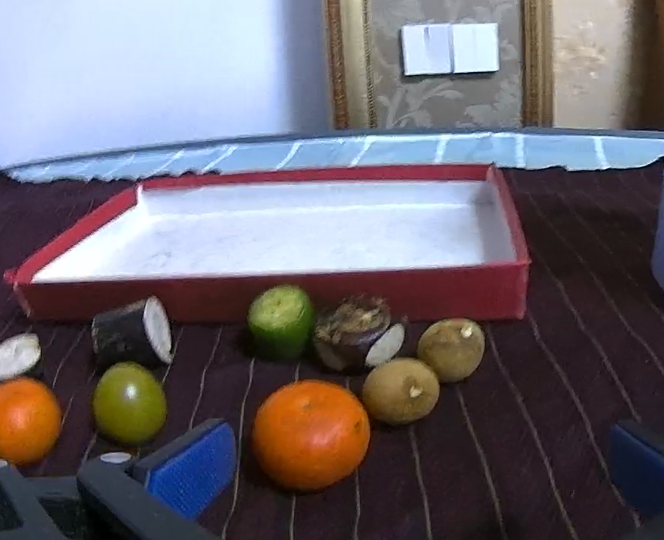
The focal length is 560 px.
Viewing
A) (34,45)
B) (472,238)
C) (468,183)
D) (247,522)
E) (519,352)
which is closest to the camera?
(247,522)

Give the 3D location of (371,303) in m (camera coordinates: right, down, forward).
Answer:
(0.019, 0.017, 0.278)

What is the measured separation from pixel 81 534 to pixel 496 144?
0.611 m

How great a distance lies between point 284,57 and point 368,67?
183mm

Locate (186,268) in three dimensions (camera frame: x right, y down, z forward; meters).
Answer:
(-0.104, -0.001, 0.396)

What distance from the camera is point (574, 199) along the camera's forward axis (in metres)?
0.439

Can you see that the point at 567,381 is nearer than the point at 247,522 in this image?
No

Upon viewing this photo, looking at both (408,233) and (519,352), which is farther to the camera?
(408,233)

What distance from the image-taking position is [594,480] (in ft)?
0.593

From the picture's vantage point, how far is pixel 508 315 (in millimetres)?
283

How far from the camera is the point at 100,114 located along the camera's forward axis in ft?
3.508

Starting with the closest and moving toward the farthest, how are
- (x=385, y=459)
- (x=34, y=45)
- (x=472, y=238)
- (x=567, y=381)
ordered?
(x=385, y=459), (x=567, y=381), (x=472, y=238), (x=34, y=45)

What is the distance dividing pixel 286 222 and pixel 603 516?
1.114 feet

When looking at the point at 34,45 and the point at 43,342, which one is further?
the point at 34,45

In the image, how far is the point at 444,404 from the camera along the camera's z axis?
23.5 centimetres

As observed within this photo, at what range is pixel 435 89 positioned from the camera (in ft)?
3.198

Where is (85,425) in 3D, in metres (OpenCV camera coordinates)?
(-0.120, 0.072, 0.245)

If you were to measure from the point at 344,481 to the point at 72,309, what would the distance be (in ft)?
0.719

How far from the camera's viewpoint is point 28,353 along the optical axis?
0.870ft

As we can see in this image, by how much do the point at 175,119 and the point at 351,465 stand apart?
1.012 m

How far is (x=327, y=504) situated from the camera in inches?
7.67

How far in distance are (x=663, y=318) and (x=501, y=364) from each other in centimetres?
10.2

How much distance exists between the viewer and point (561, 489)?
0.592 ft
